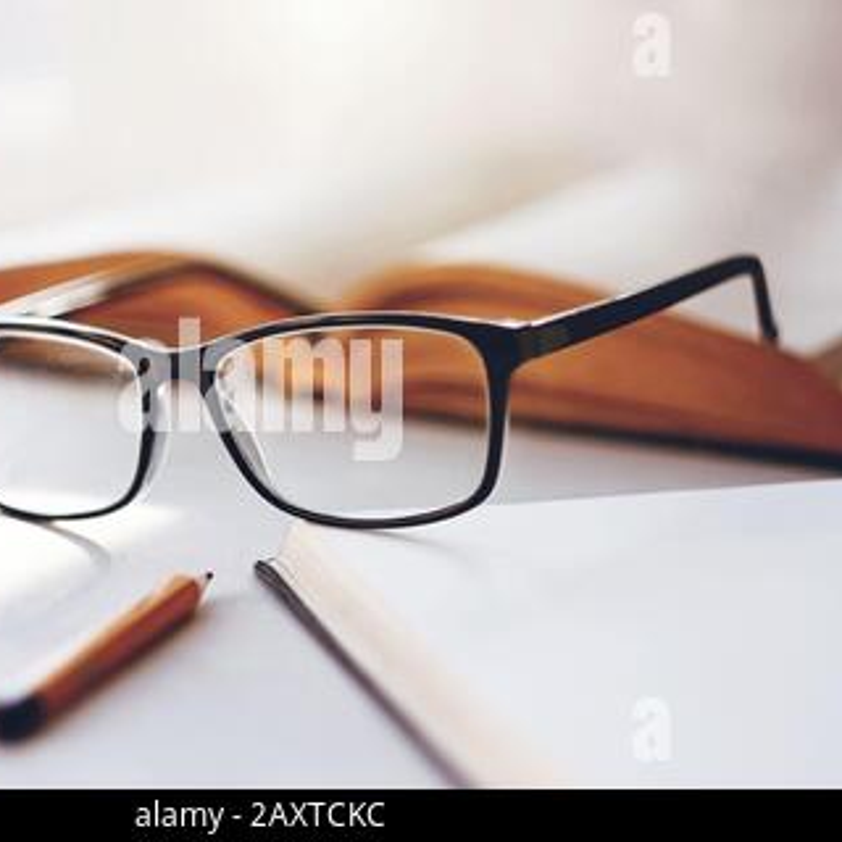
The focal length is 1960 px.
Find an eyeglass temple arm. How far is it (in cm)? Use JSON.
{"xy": [648, 306], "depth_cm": 45.6}
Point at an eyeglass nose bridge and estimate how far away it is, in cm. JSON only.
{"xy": [177, 367], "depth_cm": 45.4}
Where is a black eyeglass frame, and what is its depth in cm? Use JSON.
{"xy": [214, 351], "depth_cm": 45.1}
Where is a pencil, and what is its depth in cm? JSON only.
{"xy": [96, 659], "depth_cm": 36.9}
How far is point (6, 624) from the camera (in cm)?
39.7
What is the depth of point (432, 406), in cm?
50.6
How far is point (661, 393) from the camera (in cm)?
48.6
